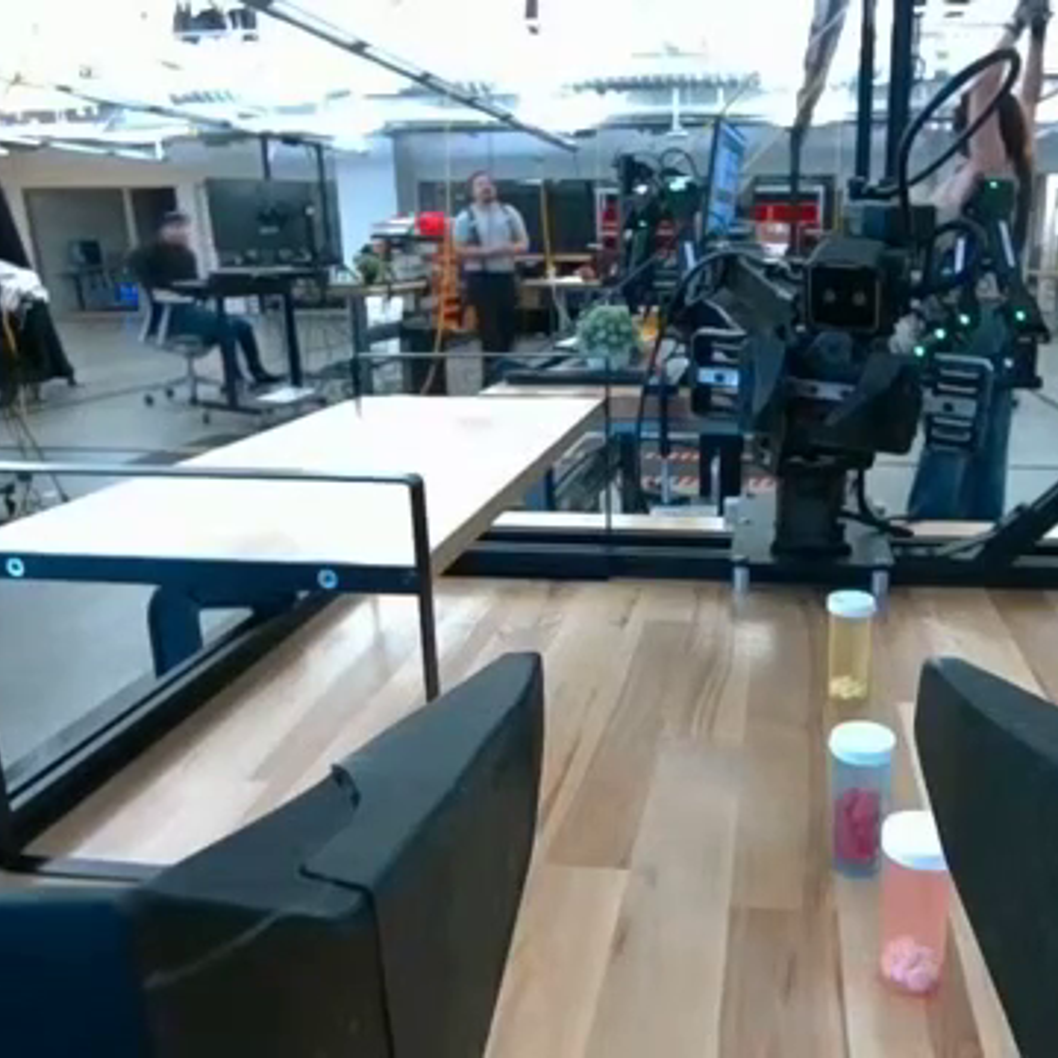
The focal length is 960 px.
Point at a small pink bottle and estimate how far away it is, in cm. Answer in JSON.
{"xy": [912, 900], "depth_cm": 33.5}
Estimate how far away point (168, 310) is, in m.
4.385
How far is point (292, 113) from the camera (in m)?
4.231
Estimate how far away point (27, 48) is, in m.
4.167
